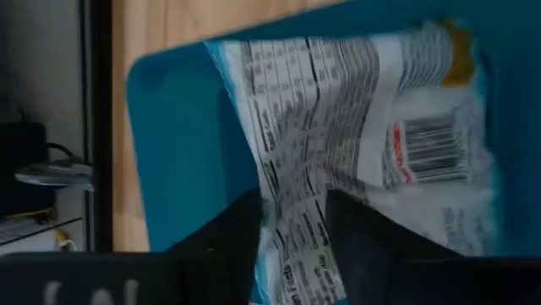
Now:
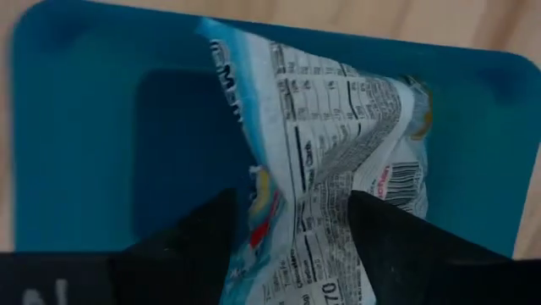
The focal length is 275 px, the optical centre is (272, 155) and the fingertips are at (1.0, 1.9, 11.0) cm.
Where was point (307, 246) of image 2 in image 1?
[318, 209]
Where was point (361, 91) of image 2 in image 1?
[326, 56]
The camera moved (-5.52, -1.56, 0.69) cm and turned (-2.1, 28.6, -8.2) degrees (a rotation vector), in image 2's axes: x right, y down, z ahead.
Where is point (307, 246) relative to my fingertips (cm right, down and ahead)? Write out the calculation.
Same point in image 1: (318, 209)
Lens distortion: small
Corrected for the turn = (318, 209) rotated by (2.1, -28.6, 8.2) degrees = (169, 197)
Shift in x = 169 - 307 = -138 px
Pixels from centre = 169 - 272 = -103 px
Depth = (focal length · move right - pixels from centre · move ahead) / shift = (275 · (-5.52) - (-103) · 0.69) / (-138) = (-1518 - (-71.07)) / (-138) = -1446.93 / (-138) = 10.5 cm
Right of the camera = (x - centre x) · depth / focal length = (307 - 272) · 10.5 / 275 = 1.3 cm
Down from the camera = (y - centre y) · depth / focal length = (246 - 155) · 10.5 / 275 = 3.5 cm
Offset = (right, down, depth) - fingertips = (1.3, 3.5, 10.5) - (1.0, 1.9, 11.0) = (0.3, 1.6, -0.5) cm
Between the fingers? maybe
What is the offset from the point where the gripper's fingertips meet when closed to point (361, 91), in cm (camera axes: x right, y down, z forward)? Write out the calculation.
Same point in image 1: (326, 56)
Lens distortion: small
Corrected for the turn = (326, 56) rotated by (2.1, -28.6, 8.2) degrees = (201, 42)
Shift in x = 201 - 361 = -160 px
Pixels from centre = 201 - 272 = -71 px
Depth = (focal length · move right - pixels from centre · move ahead) / shift = (275 · (-5.52) - (-71) · 0.69) / (-160) = (-1518 - (-48.99)) / (-160) = -1469.01 / (-160) = 9.2 cm
Right of the camera = (x - centre x) · depth / focal length = (361 - 272) · 9.2 / 275 = 3.0 cm
Down from the camera = (y - centre y) · depth / focal length = (91 - 155) · 9.2 / 275 = -2.1 cm
Offset = (right, down, depth) - fingertips = (3.0, -2.1, 9.2) - (1.0, 1.9, 11.0) = (2.0, -4.0, -1.8) cm
Between the fingers? no
